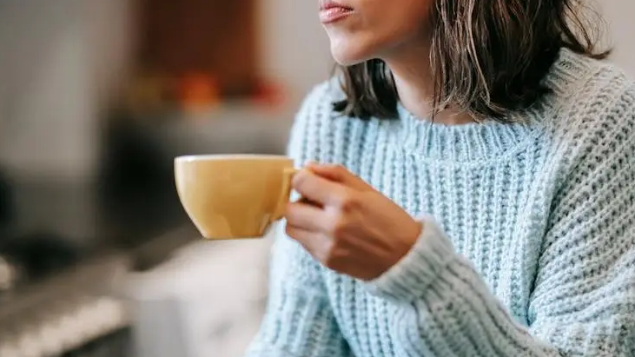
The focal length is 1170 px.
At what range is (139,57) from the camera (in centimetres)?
371

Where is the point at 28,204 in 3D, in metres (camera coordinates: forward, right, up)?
(3.00, -0.73, -0.07)

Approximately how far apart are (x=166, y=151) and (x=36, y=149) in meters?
0.44

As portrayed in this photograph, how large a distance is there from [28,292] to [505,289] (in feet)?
4.04

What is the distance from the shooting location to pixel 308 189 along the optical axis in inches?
32.1

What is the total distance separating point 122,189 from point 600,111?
2.51m

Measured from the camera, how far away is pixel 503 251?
3.49 ft

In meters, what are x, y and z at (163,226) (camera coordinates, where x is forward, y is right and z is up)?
(2.74, -0.36, -0.11)

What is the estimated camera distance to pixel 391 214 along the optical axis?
2.70 feet

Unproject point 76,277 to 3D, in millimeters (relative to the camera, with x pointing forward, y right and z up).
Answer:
(2287, -465, -191)

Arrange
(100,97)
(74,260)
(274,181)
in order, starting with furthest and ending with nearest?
(100,97)
(74,260)
(274,181)

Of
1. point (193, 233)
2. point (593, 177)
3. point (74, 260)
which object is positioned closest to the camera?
point (593, 177)

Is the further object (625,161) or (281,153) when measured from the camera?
(281,153)

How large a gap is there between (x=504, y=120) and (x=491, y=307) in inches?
9.7

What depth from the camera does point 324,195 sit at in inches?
32.0

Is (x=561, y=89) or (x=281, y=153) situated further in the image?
(x=281, y=153)

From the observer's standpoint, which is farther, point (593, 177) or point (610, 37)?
point (610, 37)

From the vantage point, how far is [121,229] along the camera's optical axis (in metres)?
2.66

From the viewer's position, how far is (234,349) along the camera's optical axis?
245cm

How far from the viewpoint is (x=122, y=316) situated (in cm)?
246

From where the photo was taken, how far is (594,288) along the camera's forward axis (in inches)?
38.2

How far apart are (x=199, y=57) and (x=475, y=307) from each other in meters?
2.91

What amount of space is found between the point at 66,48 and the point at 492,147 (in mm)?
2446
